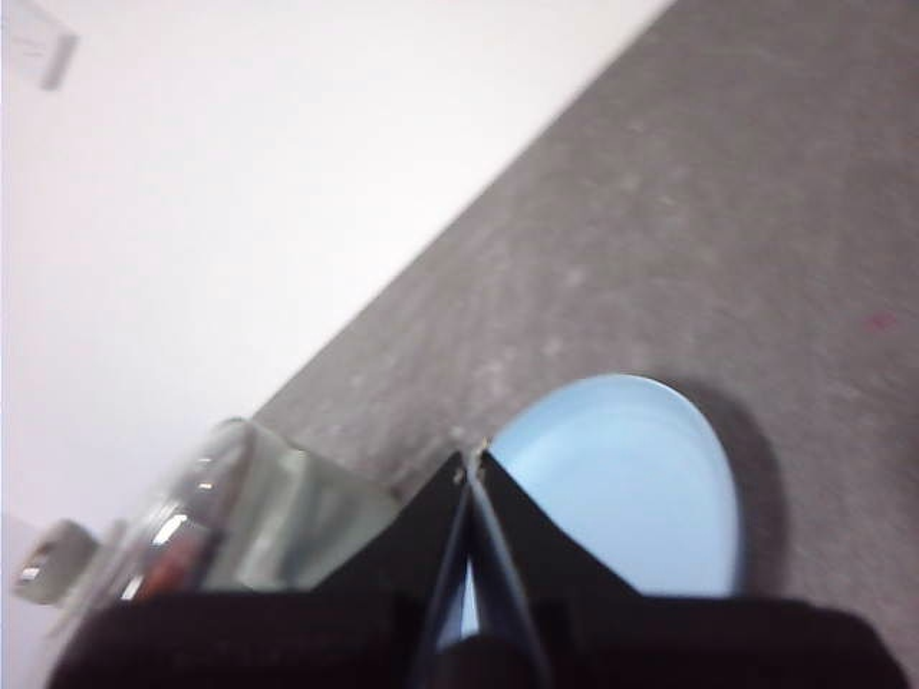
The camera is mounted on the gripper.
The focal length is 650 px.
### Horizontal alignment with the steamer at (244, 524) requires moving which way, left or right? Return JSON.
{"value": "left"}

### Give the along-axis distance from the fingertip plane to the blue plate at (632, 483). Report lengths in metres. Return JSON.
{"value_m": 0.152}

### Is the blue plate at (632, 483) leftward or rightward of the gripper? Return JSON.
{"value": "right"}

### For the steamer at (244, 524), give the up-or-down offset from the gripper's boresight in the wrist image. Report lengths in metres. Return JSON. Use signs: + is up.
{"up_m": -0.129}

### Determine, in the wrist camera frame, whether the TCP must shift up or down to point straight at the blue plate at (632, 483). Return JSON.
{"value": "down"}

